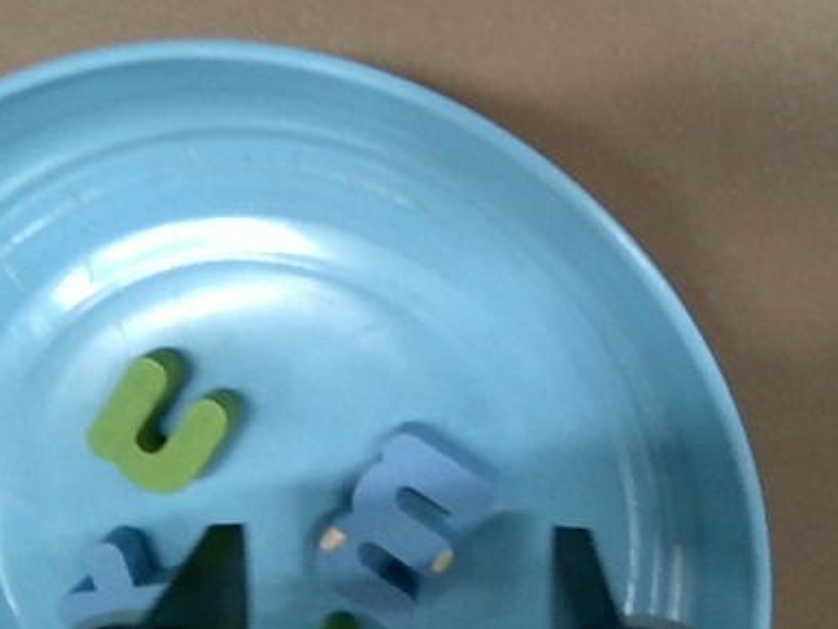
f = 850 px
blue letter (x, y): (112,571)
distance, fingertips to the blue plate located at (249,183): 85 millimeters
